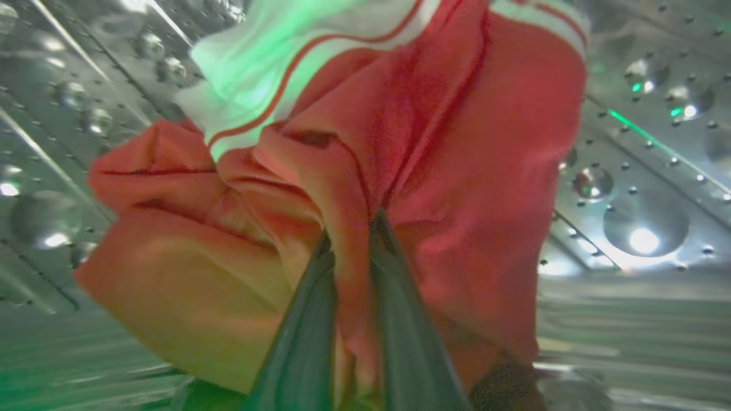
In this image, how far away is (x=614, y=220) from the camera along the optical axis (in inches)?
9.27

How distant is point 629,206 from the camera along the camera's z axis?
22.9cm

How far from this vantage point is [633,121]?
0.213m

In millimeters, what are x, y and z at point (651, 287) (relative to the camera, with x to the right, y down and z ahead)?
(249, 77, 228)

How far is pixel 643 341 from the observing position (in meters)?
0.229

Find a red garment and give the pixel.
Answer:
(457, 171)

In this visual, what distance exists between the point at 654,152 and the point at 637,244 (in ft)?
0.257

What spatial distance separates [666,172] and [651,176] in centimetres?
1.0

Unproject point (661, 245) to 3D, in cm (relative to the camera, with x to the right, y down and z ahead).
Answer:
(24.9, 3.9, 22.2)

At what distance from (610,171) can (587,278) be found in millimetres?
100

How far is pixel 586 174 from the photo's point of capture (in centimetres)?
23.6

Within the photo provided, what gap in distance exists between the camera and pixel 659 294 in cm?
22.4

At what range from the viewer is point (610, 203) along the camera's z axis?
0.234 meters

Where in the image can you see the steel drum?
(628, 188)

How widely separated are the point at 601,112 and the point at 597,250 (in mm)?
121

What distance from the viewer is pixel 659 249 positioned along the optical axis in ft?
0.731
